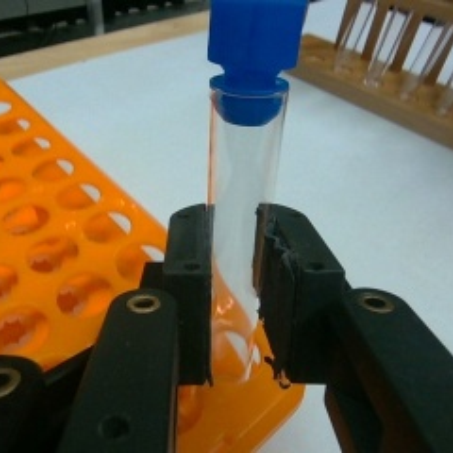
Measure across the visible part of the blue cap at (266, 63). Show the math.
True size ~ 1.2 cm
Endpoints: (216, 63), (295, 63)
Size in the image = 295 - 216 = 79 px
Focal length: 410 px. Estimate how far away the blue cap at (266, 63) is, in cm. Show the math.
Distance = focal length * true size / size in the image = 410 * 1.2 / 79 = 6.2 cm
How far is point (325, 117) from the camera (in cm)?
32.4
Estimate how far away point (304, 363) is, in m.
0.082
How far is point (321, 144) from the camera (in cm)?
29.5
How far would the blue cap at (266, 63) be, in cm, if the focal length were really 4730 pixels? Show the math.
Distance = focal length * true size / size in the image = 4730 * 1.2 / 79 = 71.8 cm
